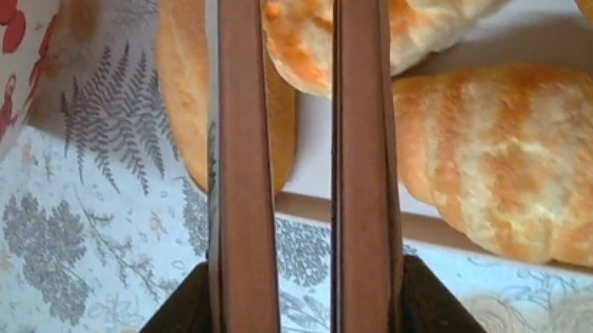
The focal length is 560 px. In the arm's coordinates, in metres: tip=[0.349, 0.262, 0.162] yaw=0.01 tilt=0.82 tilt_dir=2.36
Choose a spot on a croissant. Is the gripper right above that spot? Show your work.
Croissant: pixel (559, 165)
Spot straight below the gripper: (496, 216)
Offset right in the image: about 0.020 m
Offset up in the image: about 0.017 m
Image right, in the arm's axes = (cos(yaw), sin(yaw)) = (cos(0.01), sin(0.01)) = (1.000, 0.010)
Image up, in the arm's axes = (-sin(yaw), cos(yaw)) = (-0.010, 1.000)
Move = offset right * image right + offset up * image up = 0.020 * (1.000, 0.010) + 0.017 * (-0.010, 1.000) = (0.020, 0.017) m
New position = tip + move = (0.349, 0.262) + (0.020, 0.017) = (0.369, 0.279) m
Distance to move = sqrt(0.020^2 + 0.017^2) = 0.026 m
Lined up (within 0.02 m)? 0.026 >= 0.02, so no
